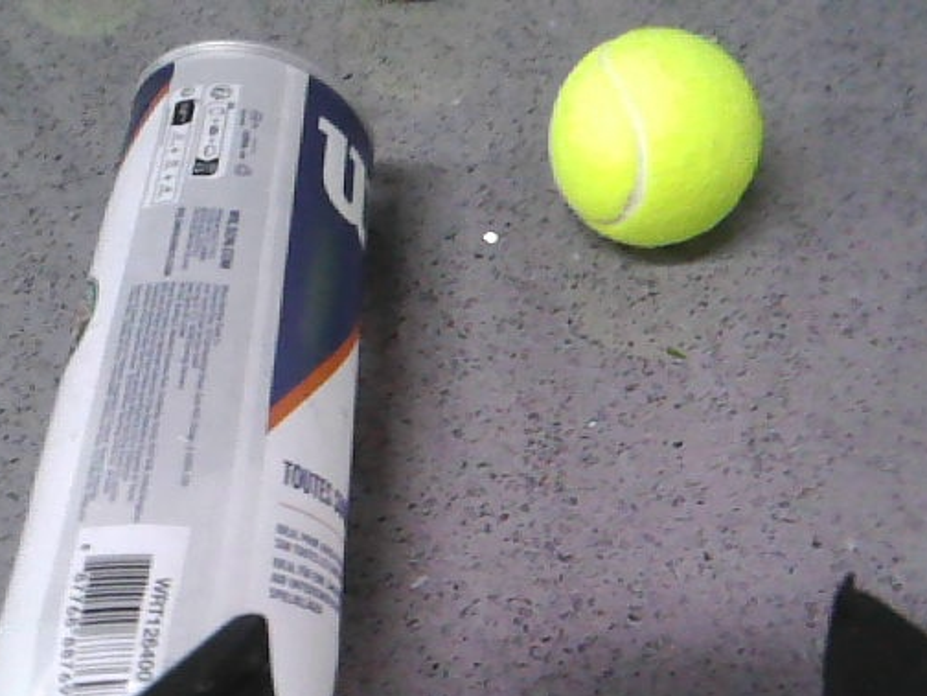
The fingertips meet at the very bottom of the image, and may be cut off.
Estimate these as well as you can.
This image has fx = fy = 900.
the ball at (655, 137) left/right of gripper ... right
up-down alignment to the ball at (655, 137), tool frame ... up: 5.5 cm
